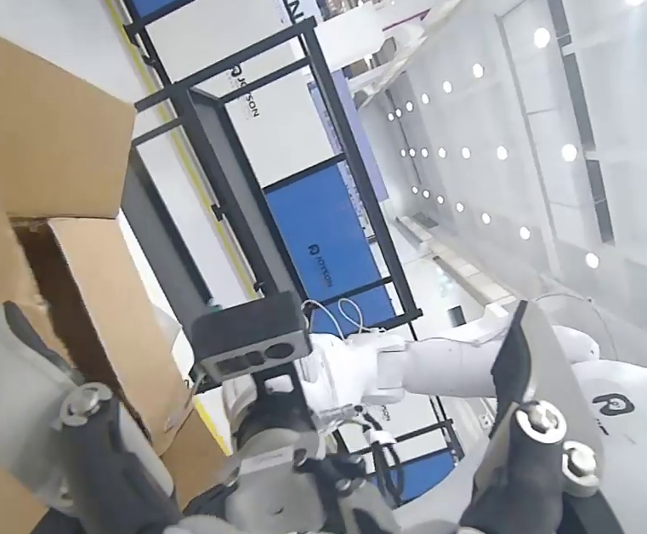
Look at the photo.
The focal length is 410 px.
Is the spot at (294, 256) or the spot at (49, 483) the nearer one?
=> the spot at (49, 483)
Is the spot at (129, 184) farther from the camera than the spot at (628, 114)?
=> no
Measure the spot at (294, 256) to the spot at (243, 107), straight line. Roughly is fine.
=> 1.2 meters
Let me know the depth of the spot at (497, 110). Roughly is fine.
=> 5.5 meters
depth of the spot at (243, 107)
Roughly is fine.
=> 3.0 meters
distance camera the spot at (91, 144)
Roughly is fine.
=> 0.4 meters
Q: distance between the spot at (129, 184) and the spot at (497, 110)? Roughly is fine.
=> 5.5 meters
